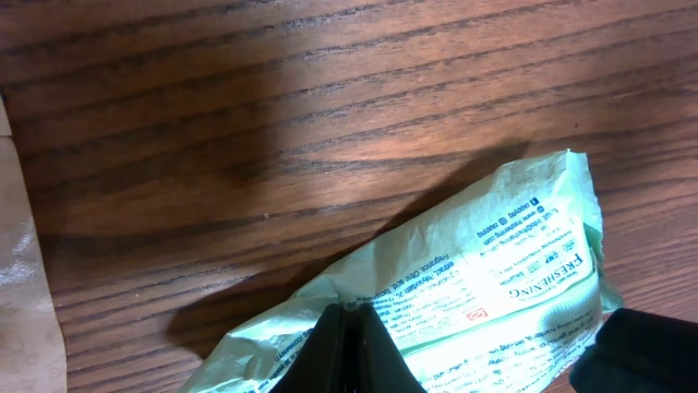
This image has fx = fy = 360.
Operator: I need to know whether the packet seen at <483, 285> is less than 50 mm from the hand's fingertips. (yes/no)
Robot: yes
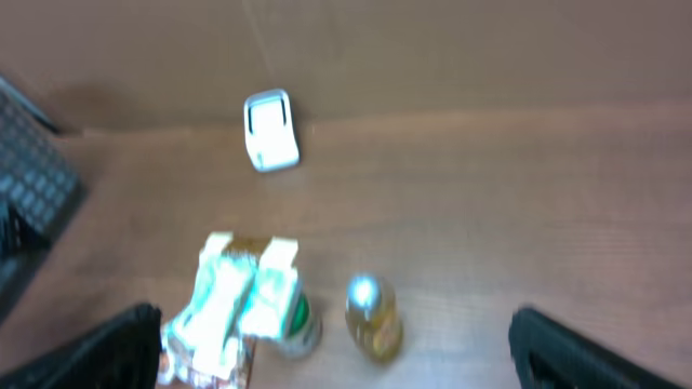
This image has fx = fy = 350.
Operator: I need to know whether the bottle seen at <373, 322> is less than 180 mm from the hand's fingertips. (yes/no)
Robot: no
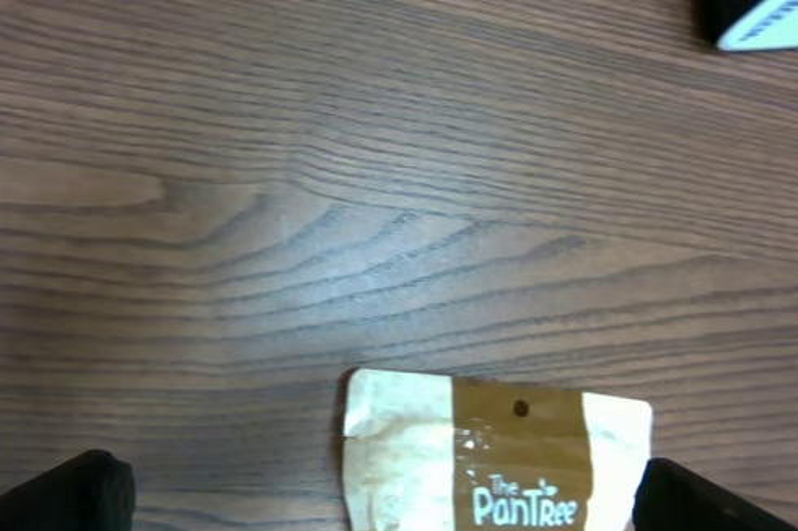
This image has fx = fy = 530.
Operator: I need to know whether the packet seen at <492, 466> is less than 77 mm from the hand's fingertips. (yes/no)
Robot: no
